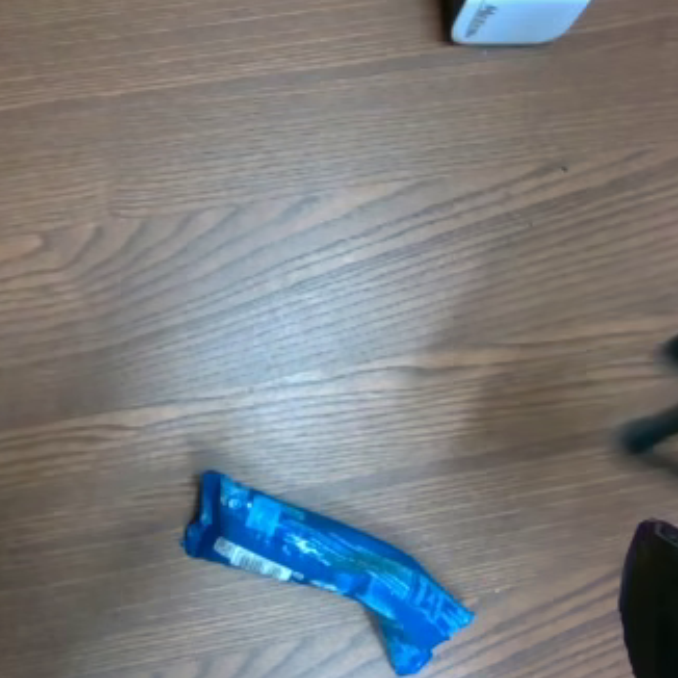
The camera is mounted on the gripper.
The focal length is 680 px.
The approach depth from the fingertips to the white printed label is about 22.6 centimetres.
